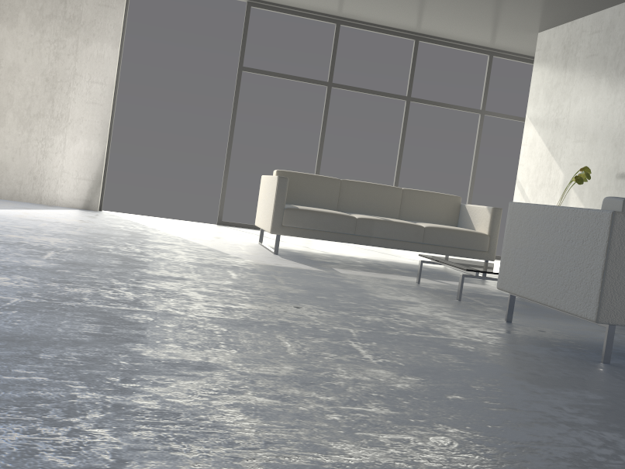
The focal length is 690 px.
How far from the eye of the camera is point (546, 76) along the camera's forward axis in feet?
22.7

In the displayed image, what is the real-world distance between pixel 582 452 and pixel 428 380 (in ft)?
1.78

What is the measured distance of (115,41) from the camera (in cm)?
704

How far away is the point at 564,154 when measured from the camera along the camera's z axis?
21.2ft

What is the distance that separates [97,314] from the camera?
7.57 ft

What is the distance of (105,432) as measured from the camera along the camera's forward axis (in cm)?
131

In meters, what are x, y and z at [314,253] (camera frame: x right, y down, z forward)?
(0.02, 0.16, 5.72)

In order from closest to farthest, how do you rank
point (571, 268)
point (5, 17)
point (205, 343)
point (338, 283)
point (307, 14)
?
point (205, 343) → point (571, 268) → point (338, 283) → point (5, 17) → point (307, 14)

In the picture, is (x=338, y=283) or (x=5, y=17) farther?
(x=5, y=17)

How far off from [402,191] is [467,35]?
2.67 meters

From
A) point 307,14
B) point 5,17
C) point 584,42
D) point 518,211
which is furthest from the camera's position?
point 307,14

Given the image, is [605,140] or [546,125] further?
[546,125]

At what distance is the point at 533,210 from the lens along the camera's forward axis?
3.16 meters

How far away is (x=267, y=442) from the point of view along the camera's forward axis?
1374mm

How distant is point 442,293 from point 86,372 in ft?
9.48

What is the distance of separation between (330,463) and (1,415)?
63 centimetres

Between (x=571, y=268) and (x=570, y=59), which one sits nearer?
(x=571, y=268)

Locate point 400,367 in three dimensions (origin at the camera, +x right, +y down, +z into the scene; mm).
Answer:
(274, 415, 2148)

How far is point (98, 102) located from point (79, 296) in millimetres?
4943

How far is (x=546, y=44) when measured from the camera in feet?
22.9

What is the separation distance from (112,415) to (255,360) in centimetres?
63

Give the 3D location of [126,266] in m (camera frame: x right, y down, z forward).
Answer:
(-0.95, 0.16, 3.50)

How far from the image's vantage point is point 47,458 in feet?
3.82
